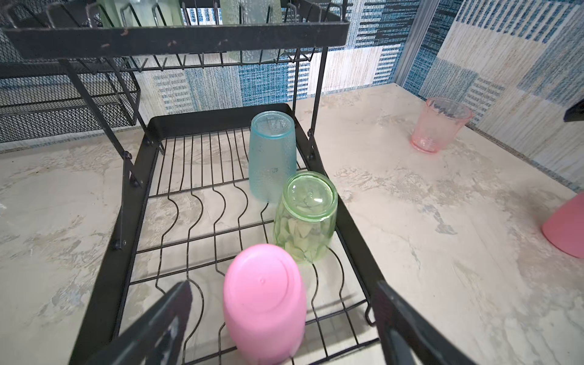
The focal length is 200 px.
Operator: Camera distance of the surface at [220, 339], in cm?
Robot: Approximately 22.2 cm
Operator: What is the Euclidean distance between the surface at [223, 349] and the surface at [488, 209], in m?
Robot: Approximately 0.471 m
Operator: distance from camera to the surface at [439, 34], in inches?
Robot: Approximately 23.3 in
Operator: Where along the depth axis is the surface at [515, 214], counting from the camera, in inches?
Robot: Approximately 14.1 in
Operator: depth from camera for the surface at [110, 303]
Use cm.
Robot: Approximately 21.3 cm
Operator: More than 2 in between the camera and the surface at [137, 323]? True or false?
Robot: True
